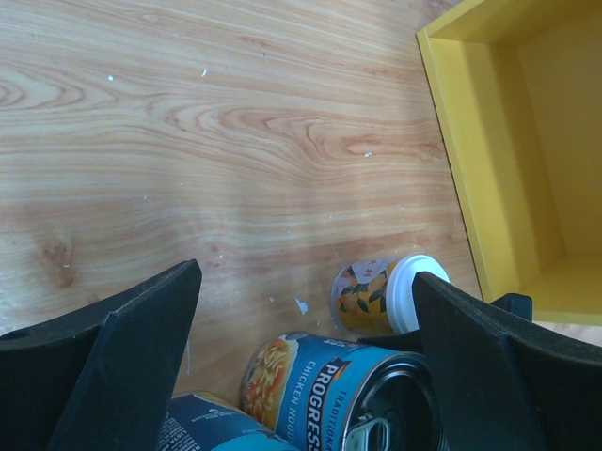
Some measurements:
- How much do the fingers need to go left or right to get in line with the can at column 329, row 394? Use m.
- right: 0.013 m
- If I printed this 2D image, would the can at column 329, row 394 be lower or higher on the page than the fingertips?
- lower
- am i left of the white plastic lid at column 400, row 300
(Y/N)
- Y
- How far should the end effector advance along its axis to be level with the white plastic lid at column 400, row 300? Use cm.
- roughly 4.3 cm
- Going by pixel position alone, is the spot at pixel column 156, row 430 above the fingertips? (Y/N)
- N
